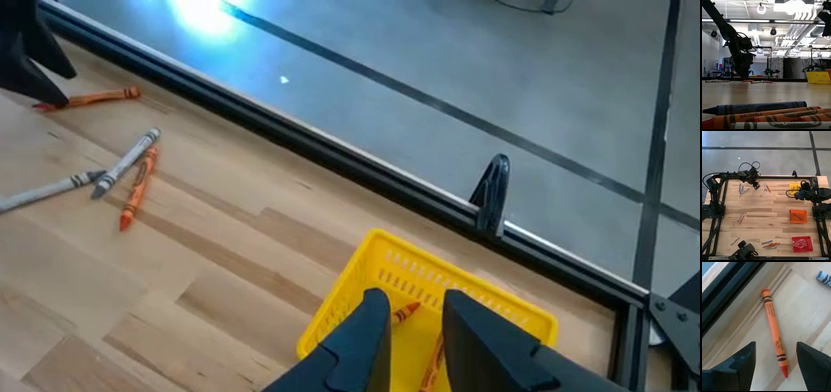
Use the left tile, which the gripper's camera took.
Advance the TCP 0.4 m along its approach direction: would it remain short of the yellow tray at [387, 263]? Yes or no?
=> No.
